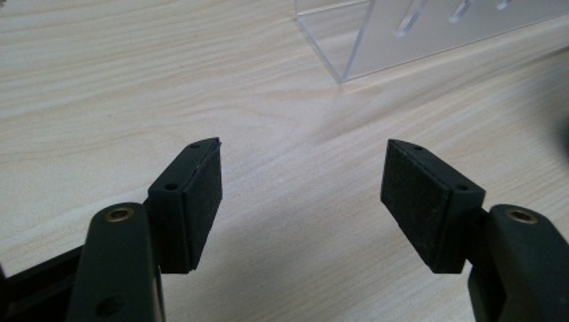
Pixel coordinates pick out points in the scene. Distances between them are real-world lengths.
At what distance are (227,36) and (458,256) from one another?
17.4cm

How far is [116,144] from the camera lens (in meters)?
0.144

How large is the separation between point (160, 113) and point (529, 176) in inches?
8.09

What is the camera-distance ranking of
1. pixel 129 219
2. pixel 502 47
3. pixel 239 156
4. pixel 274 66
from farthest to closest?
1. pixel 502 47
2. pixel 274 66
3. pixel 239 156
4. pixel 129 219

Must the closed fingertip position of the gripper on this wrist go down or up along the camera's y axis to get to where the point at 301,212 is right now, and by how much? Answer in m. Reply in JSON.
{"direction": "down", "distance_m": 0.022}

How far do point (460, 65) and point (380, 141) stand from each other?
95mm

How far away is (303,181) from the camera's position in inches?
5.70

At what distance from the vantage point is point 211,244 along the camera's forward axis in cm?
12.6

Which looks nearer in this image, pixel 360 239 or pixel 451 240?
pixel 451 240

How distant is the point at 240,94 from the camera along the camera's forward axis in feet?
0.547

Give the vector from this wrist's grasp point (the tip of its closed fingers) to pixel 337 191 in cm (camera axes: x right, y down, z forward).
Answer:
(1.6, 1.3, 3.3)

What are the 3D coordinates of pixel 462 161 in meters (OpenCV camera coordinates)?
(0.099, 0.000, 0.161)

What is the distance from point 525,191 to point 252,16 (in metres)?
0.196

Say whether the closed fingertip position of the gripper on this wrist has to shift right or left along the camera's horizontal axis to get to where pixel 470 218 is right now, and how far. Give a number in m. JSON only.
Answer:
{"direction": "right", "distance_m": 0.038}

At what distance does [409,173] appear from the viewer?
8.9 centimetres

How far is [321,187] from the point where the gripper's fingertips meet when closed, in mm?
35

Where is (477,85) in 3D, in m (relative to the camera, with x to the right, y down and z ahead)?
(0.127, -0.050, 0.190)

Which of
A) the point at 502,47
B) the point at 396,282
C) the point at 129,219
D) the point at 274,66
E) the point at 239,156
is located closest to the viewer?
the point at 129,219

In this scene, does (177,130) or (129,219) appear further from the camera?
(177,130)

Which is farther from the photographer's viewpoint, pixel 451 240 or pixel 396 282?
pixel 396 282

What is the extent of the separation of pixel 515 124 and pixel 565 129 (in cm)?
3.3

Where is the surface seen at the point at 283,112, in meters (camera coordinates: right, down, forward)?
(0.000, -0.028, 0.164)

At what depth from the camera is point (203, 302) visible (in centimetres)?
11.5

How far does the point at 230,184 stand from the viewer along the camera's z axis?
0.140m

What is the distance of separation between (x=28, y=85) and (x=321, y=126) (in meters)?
0.159

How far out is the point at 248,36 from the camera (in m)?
0.190

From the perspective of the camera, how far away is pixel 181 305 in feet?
0.374
